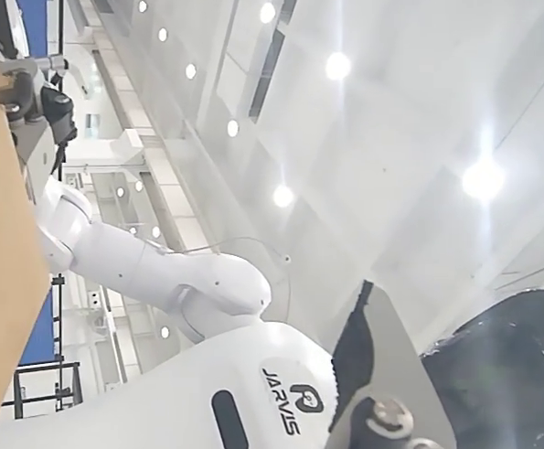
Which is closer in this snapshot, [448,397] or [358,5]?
[448,397]

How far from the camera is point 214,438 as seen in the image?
40.4cm

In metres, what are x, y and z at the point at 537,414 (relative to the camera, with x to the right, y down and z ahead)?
(0.266, 0.193, 0.500)

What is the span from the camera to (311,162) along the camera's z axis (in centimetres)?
582.5

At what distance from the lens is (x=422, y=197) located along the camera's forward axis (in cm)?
510.7

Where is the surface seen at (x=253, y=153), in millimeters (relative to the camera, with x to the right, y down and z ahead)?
(-265, -996, 6430)

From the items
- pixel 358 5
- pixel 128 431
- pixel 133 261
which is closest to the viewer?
pixel 128 431

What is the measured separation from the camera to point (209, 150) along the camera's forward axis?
6.904 metres

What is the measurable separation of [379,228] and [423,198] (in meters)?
0.537

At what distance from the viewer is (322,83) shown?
5.630m

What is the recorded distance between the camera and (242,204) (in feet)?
21.072

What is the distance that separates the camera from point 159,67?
741.1 cm

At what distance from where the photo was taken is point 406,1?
5.059m

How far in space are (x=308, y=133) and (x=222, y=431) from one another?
219.37 inches

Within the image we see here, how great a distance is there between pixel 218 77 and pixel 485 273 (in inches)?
169.40

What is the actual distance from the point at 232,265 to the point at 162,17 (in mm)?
7571

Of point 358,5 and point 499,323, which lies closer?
point 499,323

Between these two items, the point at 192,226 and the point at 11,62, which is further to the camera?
the point at 192,226

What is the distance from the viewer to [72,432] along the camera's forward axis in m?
0.410

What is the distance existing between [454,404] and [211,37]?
6.855 meters

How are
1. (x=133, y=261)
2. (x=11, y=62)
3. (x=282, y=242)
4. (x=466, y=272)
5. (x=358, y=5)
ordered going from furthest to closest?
(x=282, y=242)
(x=358, y=5)
(x=466, y=272)
(x=133, y=261)
(x=11, y=62)

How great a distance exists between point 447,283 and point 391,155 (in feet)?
4.734

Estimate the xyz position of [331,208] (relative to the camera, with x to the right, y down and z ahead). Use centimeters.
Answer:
(67.8, -17.5, 565.0)
